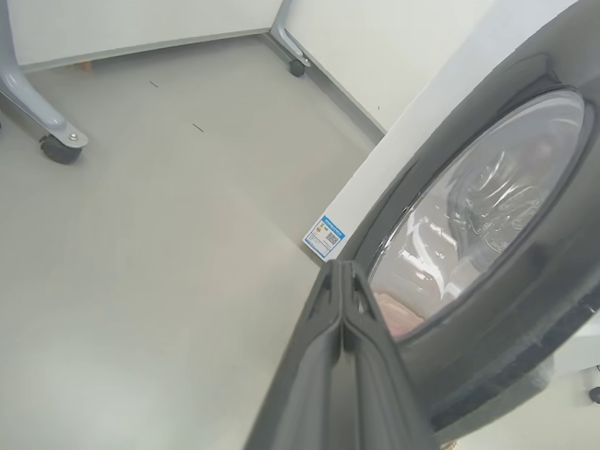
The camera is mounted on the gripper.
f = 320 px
Q: So how far is point <57, 85> from the blue label near <323, 236>, in m? Just the number.
A: 0.621
Q: Compute the depth of the blue label near <323, 236> in camera coordinates. Give it in m. Just the number.
A: 0.725
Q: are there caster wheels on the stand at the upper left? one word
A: Yes
Q: How distant is point <377, 112> from point <79, 422>, in m? Just the number.
A: 1.049
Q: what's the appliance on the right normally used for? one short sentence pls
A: It's normally used for washing clothes.
Q: From where this photo was taken, how far away is point <145, 192>, in m? Just the number.
A: 0.685
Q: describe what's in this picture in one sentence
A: A gray gripper points toward a white front-loading washing machine with a dark door ring, on a plain gray floor with wheeled white boards or panels in the background.
